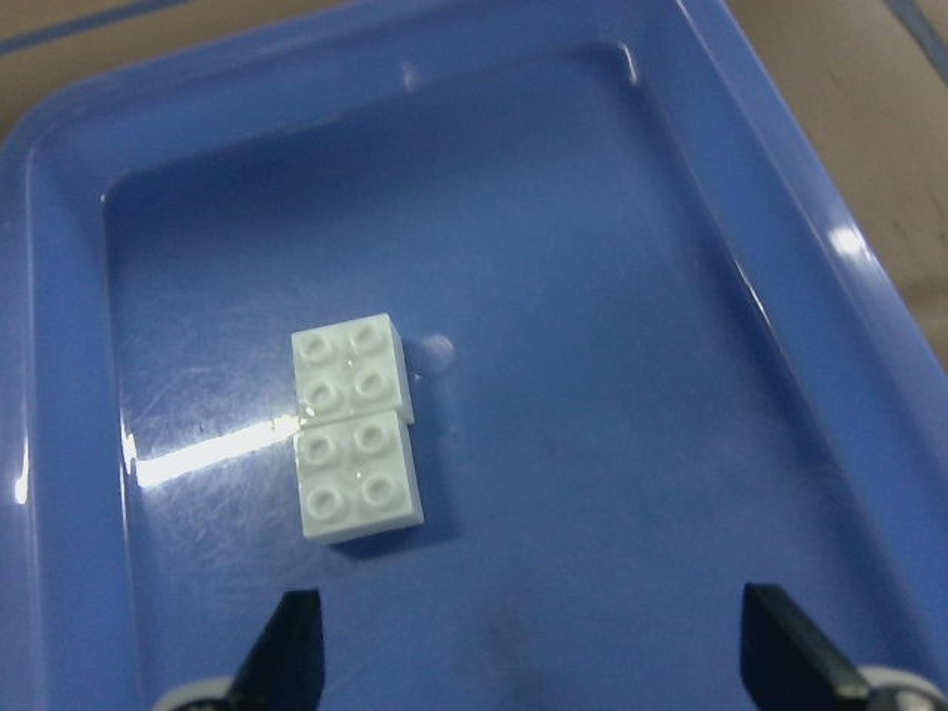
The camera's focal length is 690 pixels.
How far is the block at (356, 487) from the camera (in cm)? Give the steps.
Physical size: about 3.5 cm
Edge pixels: (344, 420), (365, 535)
Size in the image = sqrt((365 - 344)^2 + (535 - 420)^2) = 117 px
Depth = focal length * physical size / size in the image = 690 * 3.5 / 117 = 20.6 cm
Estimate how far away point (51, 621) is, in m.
0.190
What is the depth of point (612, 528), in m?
0.207
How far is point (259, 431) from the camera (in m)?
0.231
